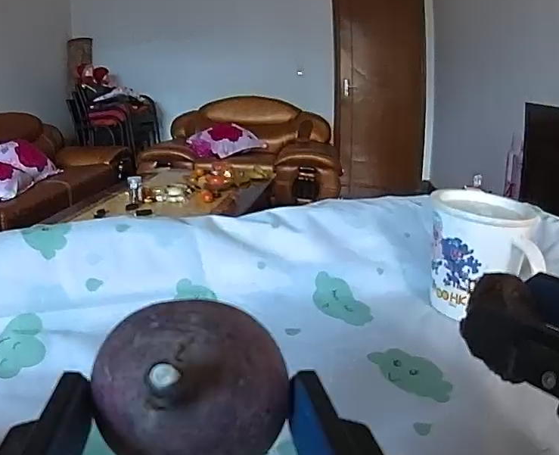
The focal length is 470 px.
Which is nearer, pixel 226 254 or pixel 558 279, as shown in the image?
pixel 558 279

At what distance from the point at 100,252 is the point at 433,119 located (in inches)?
169.23

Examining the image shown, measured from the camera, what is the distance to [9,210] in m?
2.078

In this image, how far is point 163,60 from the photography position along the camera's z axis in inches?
164.34

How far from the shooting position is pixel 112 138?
3842 millimetres

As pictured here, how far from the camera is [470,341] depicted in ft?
0.465

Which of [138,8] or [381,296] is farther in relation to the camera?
[138,8]

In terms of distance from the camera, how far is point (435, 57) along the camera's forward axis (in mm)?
4006

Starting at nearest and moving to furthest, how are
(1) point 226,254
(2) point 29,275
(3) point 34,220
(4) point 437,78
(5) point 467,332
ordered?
(5) point 467,332
(2) point 29,275
(1) point 226,254
(3) point 34,220
(4) point 437,78

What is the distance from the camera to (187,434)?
0.092 metres

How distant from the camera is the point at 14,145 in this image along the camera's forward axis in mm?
2686

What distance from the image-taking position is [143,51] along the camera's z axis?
4165mm

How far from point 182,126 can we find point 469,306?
3968mm

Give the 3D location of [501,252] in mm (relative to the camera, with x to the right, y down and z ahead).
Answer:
(181, 16, 343)

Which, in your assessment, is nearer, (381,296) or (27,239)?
(27,239)

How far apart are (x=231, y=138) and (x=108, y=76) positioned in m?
1.566

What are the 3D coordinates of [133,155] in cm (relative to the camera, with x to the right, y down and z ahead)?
(-118.5, -60.6, 365.0)

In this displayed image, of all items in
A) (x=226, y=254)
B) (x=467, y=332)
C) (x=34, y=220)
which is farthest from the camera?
(x=34, y=220)

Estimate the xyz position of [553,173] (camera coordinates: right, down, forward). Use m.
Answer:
(1.117, -0.231, 1.625)

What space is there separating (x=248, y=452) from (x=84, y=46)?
15.985 ft

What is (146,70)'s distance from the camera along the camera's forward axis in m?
4.212

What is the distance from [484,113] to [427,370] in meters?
3.228

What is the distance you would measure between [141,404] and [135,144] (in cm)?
406.4
